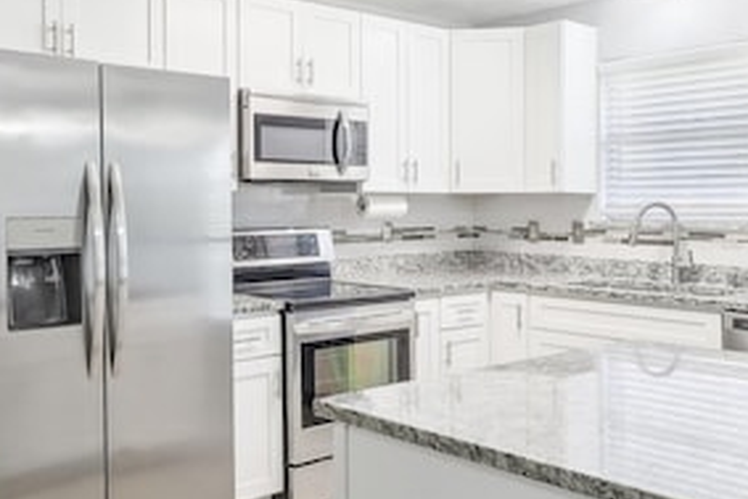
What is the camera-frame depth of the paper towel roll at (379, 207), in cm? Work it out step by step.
Edge pixels: (356, 205), (408, 208)
True size across the line of sight ≈ 27.1 cm
Size in pixels = √((408 - 356)² + (208 - 205)²) = 52 px
Focal length ≈ 870 px
Distance = focal length · true size / size in pixels = 870 · 27.1 / 52 = 453.4 cm
